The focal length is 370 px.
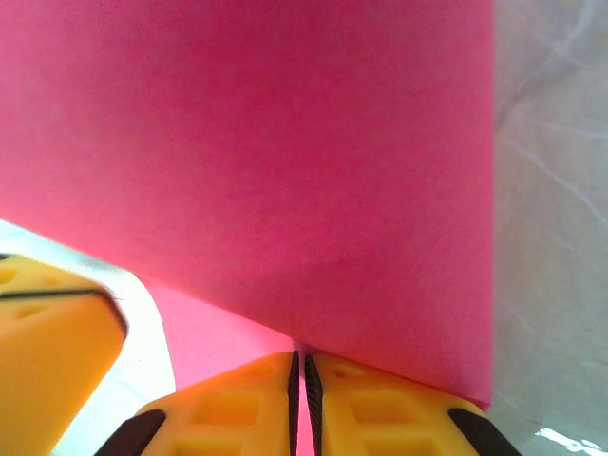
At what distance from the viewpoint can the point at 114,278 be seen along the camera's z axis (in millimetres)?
131

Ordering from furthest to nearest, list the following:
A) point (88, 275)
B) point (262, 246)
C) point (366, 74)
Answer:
point (88, 275) > point (262, 246) > point (366, 74)

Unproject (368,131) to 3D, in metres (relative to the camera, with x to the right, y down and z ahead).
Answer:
(0.011, -0.015, 0.059)

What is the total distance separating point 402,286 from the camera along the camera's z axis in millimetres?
65

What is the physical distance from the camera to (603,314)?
0.175ft

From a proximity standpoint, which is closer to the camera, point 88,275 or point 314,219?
point 314,219

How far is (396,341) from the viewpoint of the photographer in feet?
0.23

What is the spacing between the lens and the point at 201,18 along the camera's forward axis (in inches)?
2.63

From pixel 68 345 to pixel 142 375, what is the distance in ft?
0.28

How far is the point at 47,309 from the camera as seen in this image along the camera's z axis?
2.98 inches

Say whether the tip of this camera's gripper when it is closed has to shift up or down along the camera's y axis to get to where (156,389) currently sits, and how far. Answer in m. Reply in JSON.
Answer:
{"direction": "down", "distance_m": 0.030}

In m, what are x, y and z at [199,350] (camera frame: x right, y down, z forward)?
(-0.032, 0.039, 0.119)

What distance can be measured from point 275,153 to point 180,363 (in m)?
0.09

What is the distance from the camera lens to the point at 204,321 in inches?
4.34

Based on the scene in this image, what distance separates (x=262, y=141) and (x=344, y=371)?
4.9cm

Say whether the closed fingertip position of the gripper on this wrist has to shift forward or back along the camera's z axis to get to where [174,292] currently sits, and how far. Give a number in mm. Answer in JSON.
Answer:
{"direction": "forward", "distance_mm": 19}

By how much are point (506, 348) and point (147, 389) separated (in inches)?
5.65

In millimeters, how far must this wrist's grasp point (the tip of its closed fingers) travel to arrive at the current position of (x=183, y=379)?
61

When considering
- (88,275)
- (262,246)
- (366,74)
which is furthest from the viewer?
(88,275)

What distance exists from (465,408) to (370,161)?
0.144ft

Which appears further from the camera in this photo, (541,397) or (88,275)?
(88,275)

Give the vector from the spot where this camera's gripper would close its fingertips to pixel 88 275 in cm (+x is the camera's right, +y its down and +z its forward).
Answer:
(-8.2, -1.8, 4.8)

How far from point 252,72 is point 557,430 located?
8.2 cm

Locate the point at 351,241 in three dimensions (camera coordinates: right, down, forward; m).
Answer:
(0.009, 0.002, 0.067)

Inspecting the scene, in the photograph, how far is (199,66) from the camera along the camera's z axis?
0.232 feet

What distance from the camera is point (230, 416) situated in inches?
2.74
